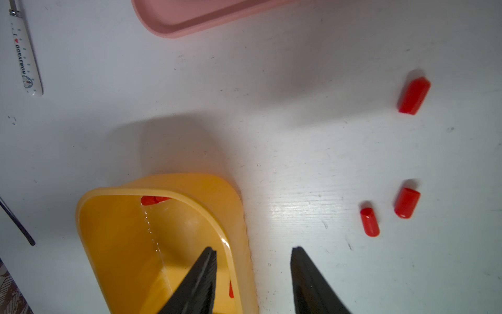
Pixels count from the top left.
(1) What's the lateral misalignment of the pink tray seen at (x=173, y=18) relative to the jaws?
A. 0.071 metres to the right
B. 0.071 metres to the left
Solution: B
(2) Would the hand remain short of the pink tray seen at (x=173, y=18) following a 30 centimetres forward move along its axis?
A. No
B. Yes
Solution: A
